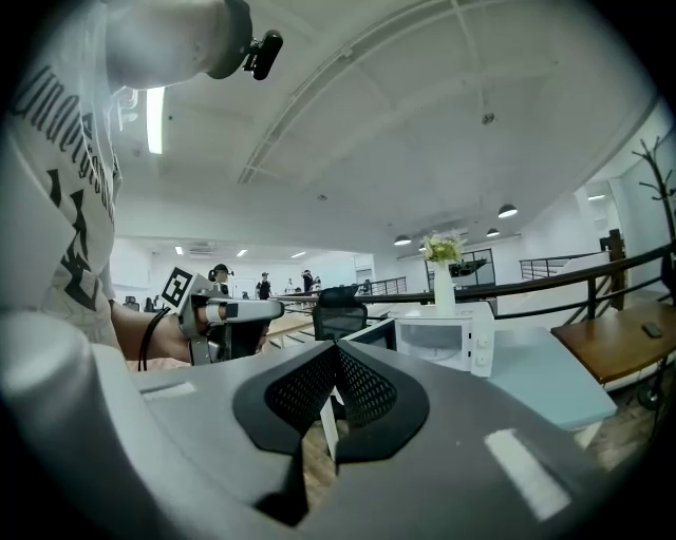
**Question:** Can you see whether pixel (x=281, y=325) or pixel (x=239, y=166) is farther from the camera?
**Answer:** Pixel (x=239, y=166), it's more distant.

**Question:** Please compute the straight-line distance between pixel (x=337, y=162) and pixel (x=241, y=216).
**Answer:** Approximately 2.3 m.

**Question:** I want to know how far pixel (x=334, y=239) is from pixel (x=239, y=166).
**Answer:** The distance is about 2.8 m.

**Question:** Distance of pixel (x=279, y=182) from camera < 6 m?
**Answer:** yes

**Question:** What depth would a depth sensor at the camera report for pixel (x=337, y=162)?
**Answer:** Maybe 2.9 m.

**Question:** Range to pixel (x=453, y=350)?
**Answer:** Its depth is about 0.6 m.

